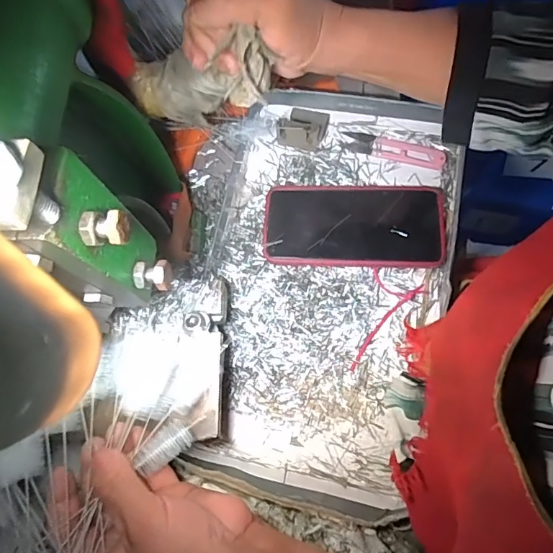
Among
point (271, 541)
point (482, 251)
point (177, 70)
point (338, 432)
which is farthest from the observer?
point (482, 251)

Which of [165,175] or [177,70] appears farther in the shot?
[165,175]

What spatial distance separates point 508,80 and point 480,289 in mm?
148

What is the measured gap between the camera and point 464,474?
0.809 ft

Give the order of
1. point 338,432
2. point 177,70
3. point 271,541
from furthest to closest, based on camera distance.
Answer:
1. point 338,432
2. point 177,70
3. point 271,541

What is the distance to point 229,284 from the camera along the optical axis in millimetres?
409

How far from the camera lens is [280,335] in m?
0.404

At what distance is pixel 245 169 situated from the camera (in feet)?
1.554

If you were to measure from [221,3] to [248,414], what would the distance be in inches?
11.82

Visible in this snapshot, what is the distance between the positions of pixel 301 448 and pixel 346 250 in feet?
0.569

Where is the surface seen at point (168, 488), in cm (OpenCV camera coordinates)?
(-7.3, 14.4, 31.5)

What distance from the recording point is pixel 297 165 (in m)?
0.464

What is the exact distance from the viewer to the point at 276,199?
434 millimetres

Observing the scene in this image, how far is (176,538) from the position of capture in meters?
0.254

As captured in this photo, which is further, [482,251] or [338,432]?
[482,251]

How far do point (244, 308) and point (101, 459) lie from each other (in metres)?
0.171

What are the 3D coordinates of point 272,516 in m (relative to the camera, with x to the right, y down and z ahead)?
(-0.003, 0.194, 0.375)

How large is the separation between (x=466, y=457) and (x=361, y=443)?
139 mm

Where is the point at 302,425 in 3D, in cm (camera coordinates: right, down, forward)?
(2.2, 12.4, 38.6)

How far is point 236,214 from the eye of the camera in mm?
451

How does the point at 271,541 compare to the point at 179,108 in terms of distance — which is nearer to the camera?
the point at 271,541

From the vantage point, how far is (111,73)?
1.133ft

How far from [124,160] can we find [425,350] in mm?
272
